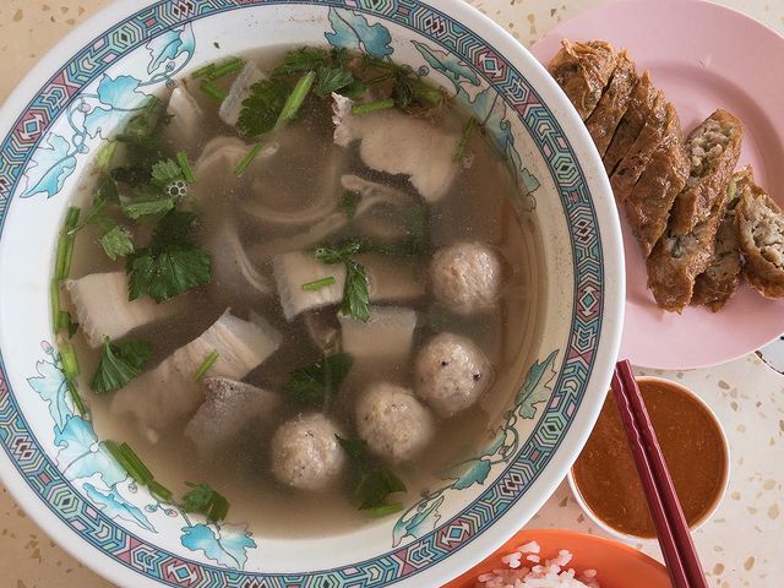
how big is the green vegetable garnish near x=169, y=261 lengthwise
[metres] 0.037 meters
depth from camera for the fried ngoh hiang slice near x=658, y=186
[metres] 0.437 meters
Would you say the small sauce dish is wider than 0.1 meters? no
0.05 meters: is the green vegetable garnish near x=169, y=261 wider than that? no
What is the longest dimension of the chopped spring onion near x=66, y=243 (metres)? 0.026 meters
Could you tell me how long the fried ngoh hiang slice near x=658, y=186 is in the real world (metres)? 0.059 meters
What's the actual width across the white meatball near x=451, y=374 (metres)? 0.027 meters
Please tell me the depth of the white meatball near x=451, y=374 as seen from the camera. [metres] 0.395 meters
